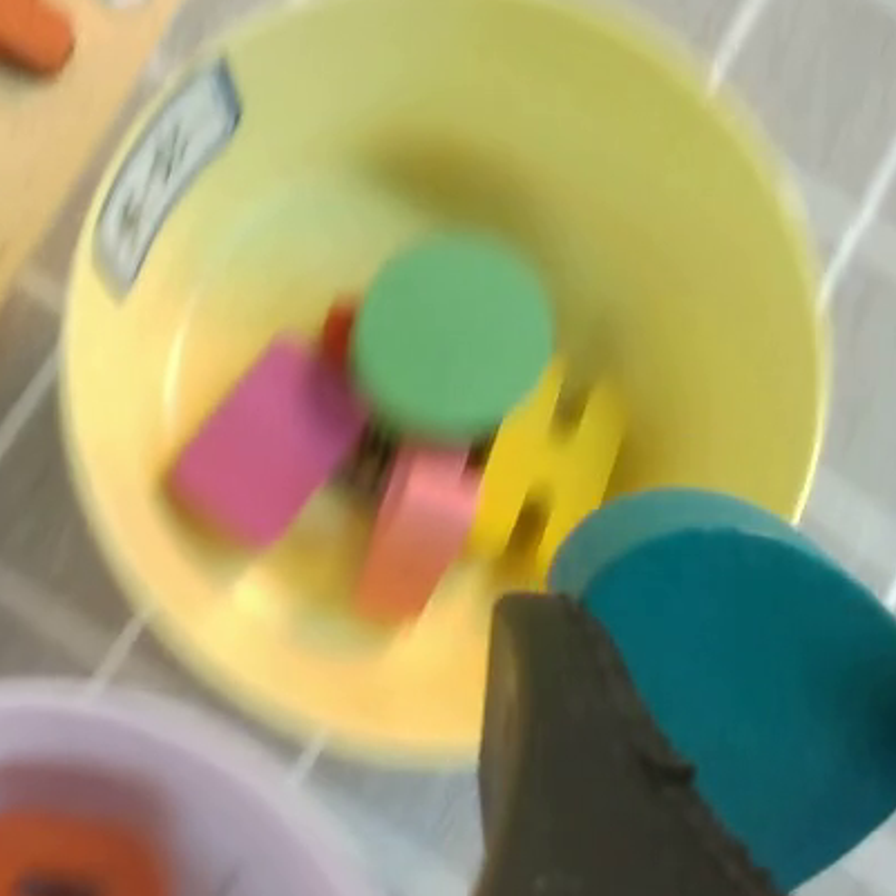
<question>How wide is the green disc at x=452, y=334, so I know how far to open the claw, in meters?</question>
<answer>0.039</answer>
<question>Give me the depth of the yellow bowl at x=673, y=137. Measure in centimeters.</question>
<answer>24.0</answer>
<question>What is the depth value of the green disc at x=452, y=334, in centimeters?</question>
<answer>23.9</answer>
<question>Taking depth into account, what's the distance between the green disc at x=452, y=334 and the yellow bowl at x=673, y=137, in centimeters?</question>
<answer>5.2</answer>
